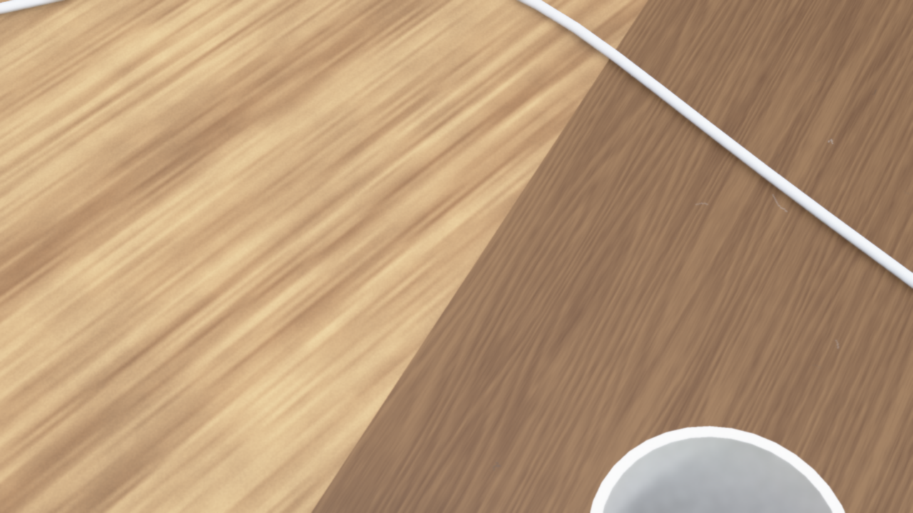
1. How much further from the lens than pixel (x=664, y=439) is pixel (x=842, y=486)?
The additional distance from the camera to pixel (x=842, y=486), beyond pixel (x=664, y=439), is 107 millimeters.
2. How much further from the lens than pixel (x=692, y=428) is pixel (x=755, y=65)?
The additional distance from the camera to pixel (x=755, y=65), beyond pixel (x=692, y=428), is 218 millimeters.
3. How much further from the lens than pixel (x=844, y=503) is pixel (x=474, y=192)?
The additional distance from the camera to pixel (x=474, y=192), beyond pixel (x=844, y=503), is 76 millimeters.
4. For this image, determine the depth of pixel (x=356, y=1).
In this image, the depth of pixel (x=356, y=1) is roughly 626 millimeters.
